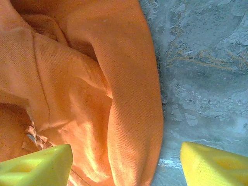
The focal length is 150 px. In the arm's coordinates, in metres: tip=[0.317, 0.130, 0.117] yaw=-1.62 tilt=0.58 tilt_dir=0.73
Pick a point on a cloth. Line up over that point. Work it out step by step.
Cloth: at (97, 97)
Going straight down, the gripper lands at: (157, 121)
Offset right in the picture ≈ -0.080 m
Offset up in the picture ≈ 0.026 m
Picture right, in the arm's axes = (cos(yaw), sin(yaw)) = (cos(-1.62), sin(-1.62)) = (-0.049, -0.999)
Picture up, in the arm's axes = (-sin(yaw), cos(yaw)) = (0.999, -0.049)
Move = offset right × picture right + offset up × picture up = -0.080 × (-0.049, -0.999) + 0.026 × (0.999, -0.049) = (0.030, 0.079) m
New position = tip + move = (0.317, 0.130) + (0.030, 0.079) = (0.347, 0.209) m
Distance to move = √(0.030² + 0.079²) = 0.085 m
Lined up before the move (within 0.02 m)? 0.085 ≥ 0.02, so no
